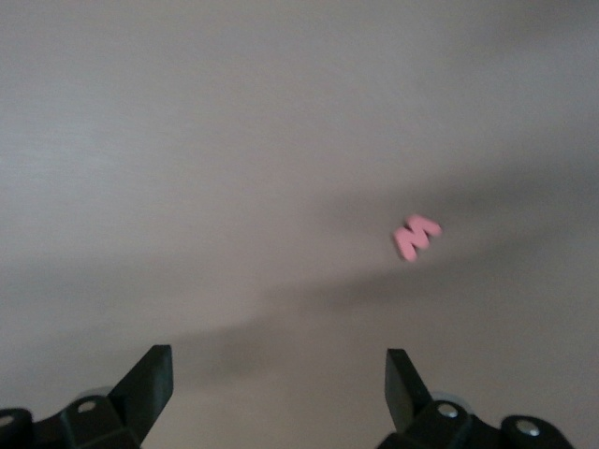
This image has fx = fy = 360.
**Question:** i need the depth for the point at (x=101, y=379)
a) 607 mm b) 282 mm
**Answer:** b) 282 mm

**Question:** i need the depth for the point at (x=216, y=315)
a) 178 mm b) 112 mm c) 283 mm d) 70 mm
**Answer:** c) 283 mm

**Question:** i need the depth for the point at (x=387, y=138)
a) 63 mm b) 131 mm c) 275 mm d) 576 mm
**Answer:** c) 275 mm

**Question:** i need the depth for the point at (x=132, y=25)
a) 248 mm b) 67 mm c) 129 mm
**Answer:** a) 248 mm

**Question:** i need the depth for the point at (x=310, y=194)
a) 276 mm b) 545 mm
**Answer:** a) 276 mm

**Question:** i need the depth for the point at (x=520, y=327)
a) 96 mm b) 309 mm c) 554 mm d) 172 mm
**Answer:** b) 309 mm

